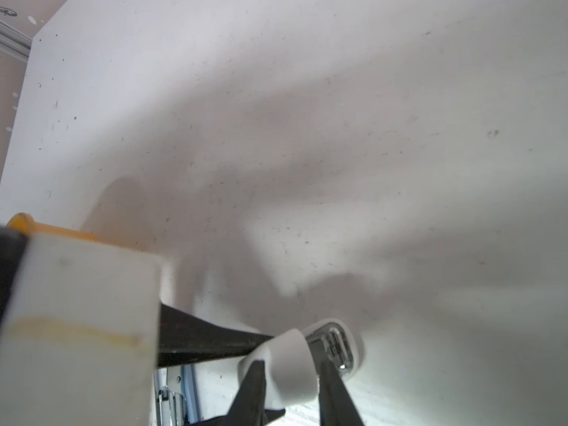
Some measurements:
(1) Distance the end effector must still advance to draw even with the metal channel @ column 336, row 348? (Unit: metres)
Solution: 0.031 metres
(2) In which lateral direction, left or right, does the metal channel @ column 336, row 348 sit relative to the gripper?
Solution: Right
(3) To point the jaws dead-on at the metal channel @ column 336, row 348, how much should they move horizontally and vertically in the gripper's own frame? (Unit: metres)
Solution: Right by 0.024 metres and down by 0.026 metres
